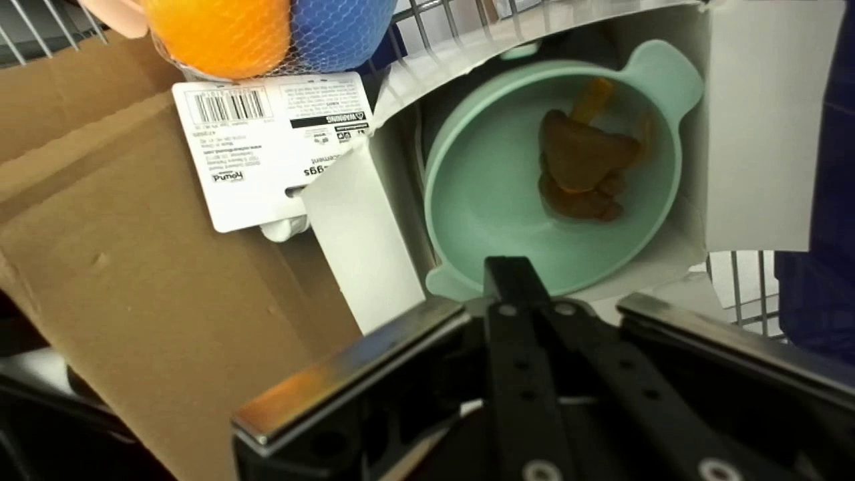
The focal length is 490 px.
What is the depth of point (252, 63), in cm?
23.4
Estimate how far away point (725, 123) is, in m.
0.205
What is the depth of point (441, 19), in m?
0.325
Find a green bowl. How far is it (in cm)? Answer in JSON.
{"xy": [491, 214], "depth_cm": 27.7}
